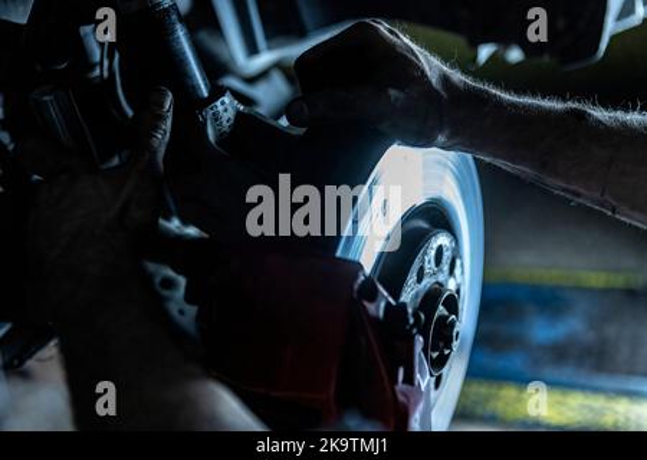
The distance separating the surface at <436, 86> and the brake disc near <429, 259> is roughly 19.6 cm.
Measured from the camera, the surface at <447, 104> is 109.2 cm away.
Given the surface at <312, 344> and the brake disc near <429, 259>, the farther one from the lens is the brake disc near <429, 259>.
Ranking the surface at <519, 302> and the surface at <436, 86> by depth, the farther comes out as the surface at <519, 302>.
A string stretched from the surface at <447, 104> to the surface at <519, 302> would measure 59.6 cm.
